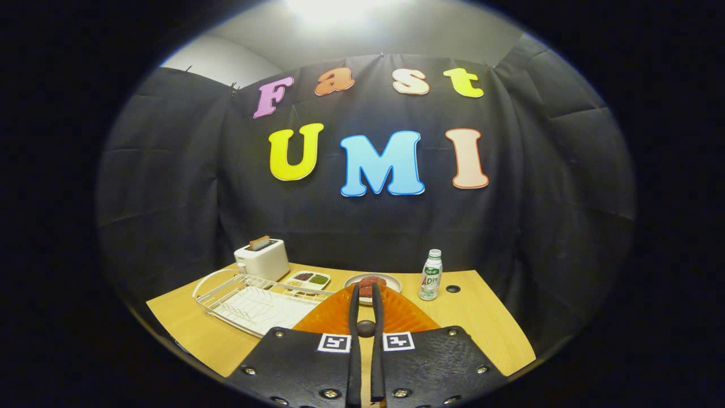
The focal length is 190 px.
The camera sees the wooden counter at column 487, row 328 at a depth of 12.0 inches.
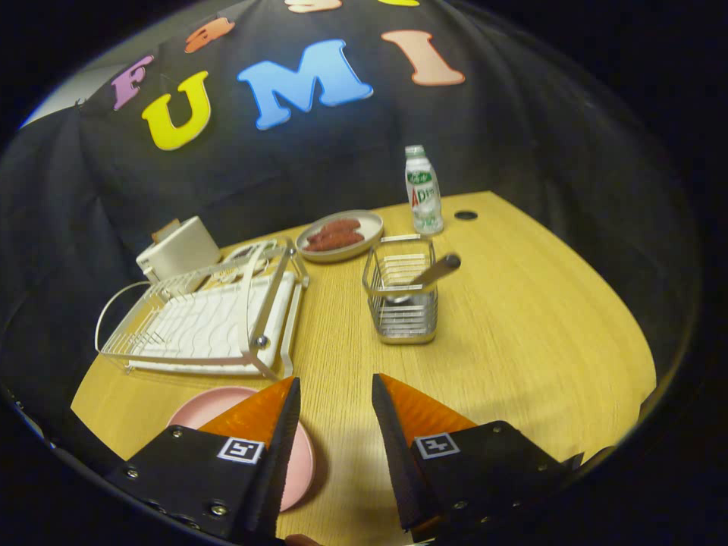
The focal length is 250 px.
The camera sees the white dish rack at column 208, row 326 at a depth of 14.0 inches.
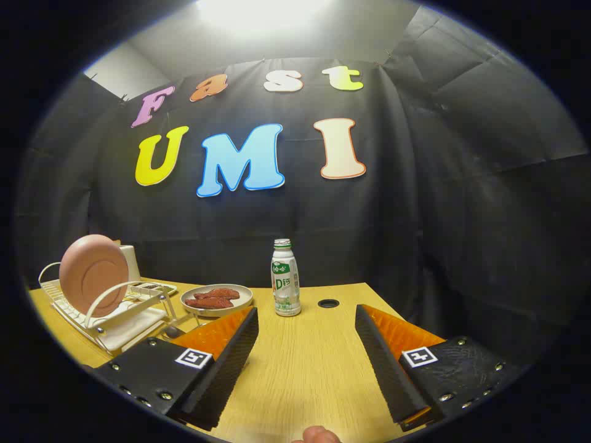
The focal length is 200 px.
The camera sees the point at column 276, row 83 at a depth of 28.7 inches.
